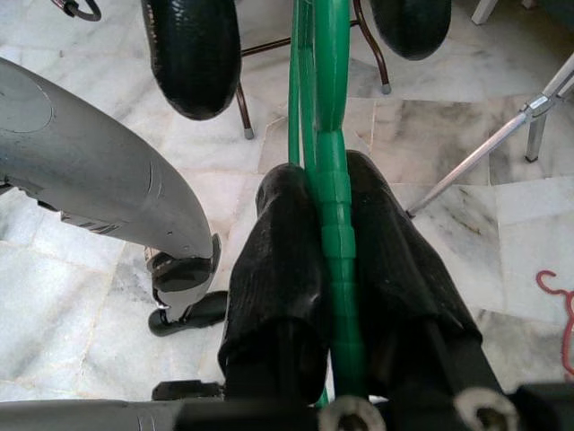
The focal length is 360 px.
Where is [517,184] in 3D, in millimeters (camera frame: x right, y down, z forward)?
(619, -77, 975)

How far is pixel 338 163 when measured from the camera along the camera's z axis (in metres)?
0.069

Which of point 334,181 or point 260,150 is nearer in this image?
point 334,181

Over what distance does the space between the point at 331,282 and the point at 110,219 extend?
29.9 cm

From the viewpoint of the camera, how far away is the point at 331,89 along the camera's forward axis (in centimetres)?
6.7

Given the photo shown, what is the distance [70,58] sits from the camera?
1.147m

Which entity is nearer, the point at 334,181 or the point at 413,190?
the point at 334,181

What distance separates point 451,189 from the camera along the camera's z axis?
3.153 feet

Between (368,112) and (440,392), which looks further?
(368,112)

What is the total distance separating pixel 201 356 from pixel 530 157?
0.995 m

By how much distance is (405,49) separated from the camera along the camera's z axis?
0.092 m

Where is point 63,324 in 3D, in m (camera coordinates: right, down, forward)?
(-0.489, 0.243, 0.793)

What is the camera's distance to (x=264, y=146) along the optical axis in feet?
3.302

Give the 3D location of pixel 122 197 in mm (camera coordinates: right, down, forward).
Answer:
(-137, -13, 303)

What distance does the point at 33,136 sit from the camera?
0.241 m

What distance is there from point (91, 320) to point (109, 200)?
624 millimetres

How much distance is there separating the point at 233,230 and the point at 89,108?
0.619m

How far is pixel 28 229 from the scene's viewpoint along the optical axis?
895 mm

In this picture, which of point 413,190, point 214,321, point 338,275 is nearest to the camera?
point 338,275

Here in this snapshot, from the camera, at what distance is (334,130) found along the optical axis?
71mm

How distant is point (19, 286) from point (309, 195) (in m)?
0.993

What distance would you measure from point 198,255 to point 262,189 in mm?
372

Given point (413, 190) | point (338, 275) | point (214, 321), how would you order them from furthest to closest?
point (413, 190) > point (214, 321) > point (338, 275)
